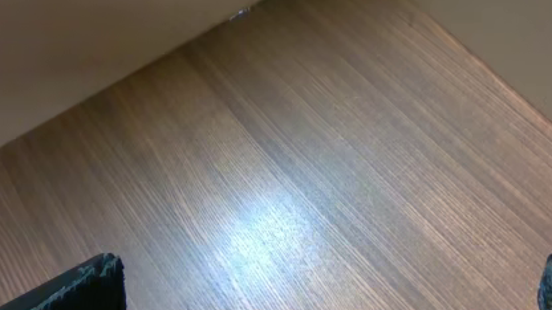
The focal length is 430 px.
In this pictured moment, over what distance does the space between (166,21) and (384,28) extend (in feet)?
0.88

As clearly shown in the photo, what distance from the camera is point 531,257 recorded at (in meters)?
0.40

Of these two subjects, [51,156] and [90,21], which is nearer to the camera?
[90,21]

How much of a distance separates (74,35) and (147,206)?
0.19 meters

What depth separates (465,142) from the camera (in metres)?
0.46

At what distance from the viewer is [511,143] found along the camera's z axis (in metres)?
0.45

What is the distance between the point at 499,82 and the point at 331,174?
0.23 m

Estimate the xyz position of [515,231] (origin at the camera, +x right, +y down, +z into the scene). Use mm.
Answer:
(240, 78, 409)

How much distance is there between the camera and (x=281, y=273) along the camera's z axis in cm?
42.4

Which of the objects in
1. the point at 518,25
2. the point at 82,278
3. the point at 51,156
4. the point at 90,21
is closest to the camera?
the point at 82,278

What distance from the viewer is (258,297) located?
1.371 feet

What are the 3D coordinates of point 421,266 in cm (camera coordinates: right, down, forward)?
(14.1, 10.8, 40.8)

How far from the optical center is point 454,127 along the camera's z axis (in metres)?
0.47

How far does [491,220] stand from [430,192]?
0.218ft

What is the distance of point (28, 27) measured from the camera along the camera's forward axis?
0.44 meters

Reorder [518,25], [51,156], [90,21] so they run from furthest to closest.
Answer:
[51,156], [90,21], [518,25]

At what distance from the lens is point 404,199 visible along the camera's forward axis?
438mm

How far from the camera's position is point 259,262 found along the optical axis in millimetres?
431

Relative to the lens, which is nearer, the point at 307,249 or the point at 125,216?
the point at 307,249

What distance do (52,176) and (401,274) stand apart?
0.38m

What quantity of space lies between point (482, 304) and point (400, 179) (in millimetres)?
142

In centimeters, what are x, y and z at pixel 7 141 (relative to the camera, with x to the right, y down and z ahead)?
(-29.6, -1.7, 52.3)
